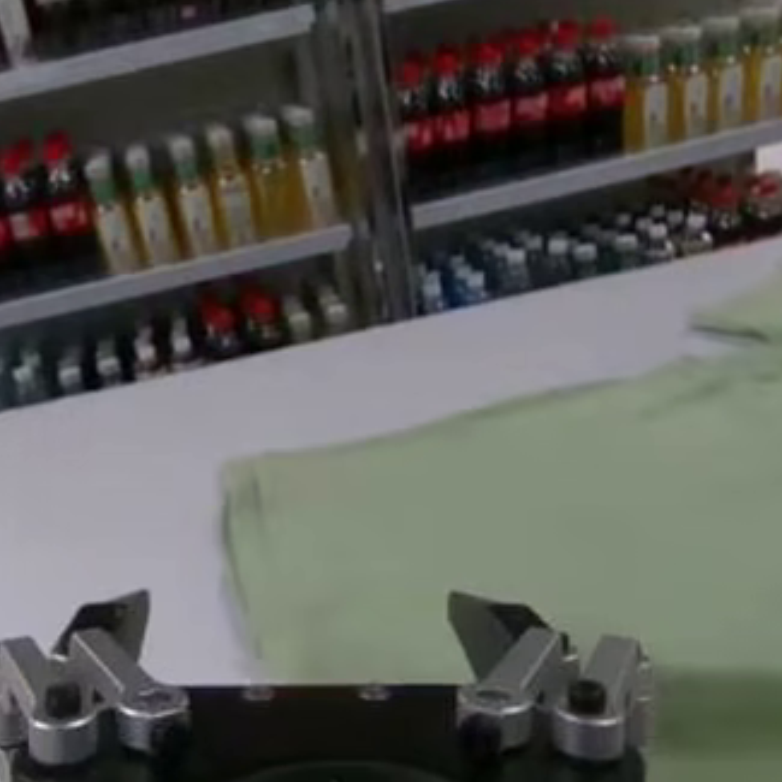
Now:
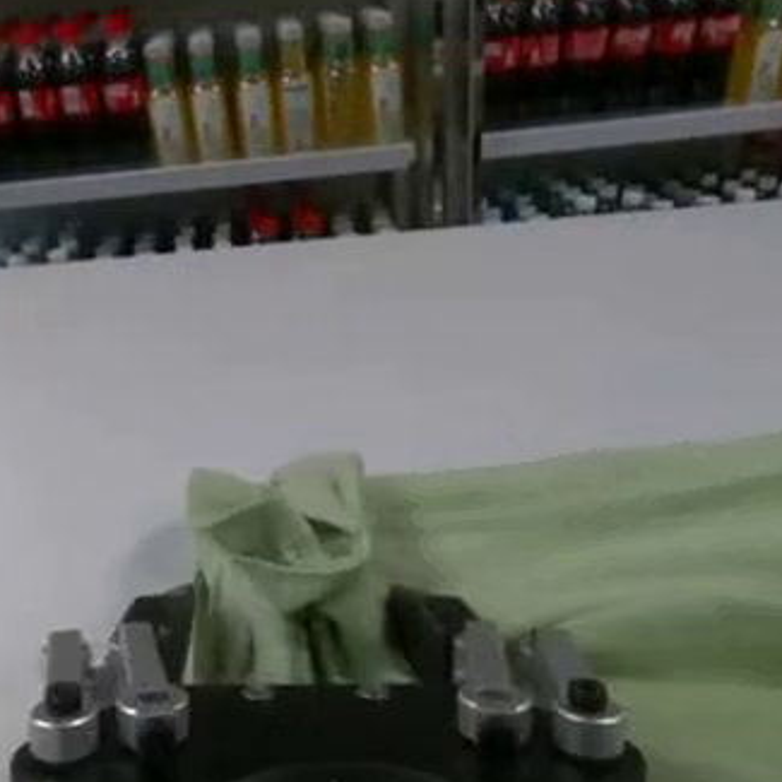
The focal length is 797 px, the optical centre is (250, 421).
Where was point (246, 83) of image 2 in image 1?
[185, 189]
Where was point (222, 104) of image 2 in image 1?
[165, 212]
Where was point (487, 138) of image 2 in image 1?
[416, 210]
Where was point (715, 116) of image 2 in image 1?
[618, 165]
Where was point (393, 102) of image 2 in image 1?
[324, 189]
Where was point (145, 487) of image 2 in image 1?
[190, 621]
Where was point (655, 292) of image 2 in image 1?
[603, 363]
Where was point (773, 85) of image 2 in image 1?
[664, 132]
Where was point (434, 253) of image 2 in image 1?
[398, 348]
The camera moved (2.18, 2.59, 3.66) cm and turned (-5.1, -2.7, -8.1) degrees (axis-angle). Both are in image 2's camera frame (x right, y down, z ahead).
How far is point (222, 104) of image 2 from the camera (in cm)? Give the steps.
In image 1: (165, 212)
Lens distortion: small
Corrected for the turn = (165, 212) rotated by (5.1, 2.7, 8.1) degrees = (237, 128)
Shift in y = 128 - 104 = 24 px
Pixels from centre = 128 - 421 = -293 px
Depth = (focal length · move down - pixels from centre · move ahead) / shift = (797 · 2.59 - (-293) · 3.66) / 24 = (2064.23 - (-1072.38)) / 24 = 3136.61 / 24 = 130.7 cm
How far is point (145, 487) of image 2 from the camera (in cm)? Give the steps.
In image 1: (190, 621)
Lens distortion: small
Corrected for the turn = (190, 621) rotated by (5.1, 2.7, 8.1) degrees = (206, 539)
Shift in x = 206 - 145 = 61 px
Pixels from centre = 206 - 250 = -44 px
Depth = (focal length · move right - pixels from centre · move ahead) / shift = (797 · 2.18 - (-44) · 3.66) / 61 = (1737.46 - (-161.04)) / 61 = 1898.5 / 61 = 31.1 cm
